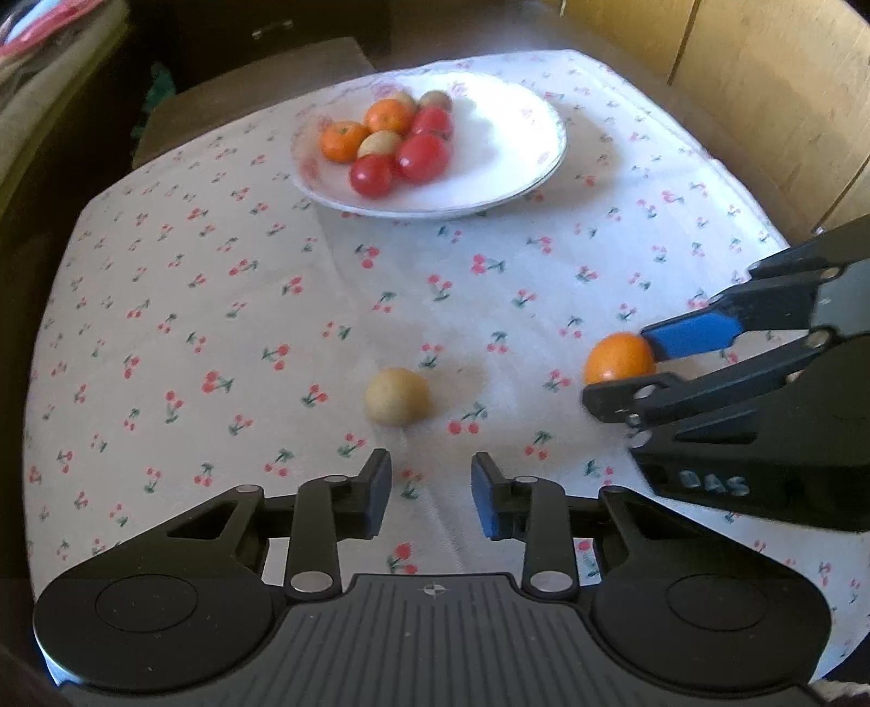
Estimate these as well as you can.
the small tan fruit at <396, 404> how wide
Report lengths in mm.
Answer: ~30 millimeters
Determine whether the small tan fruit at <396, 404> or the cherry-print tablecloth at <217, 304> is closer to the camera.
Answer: the small tan fruit
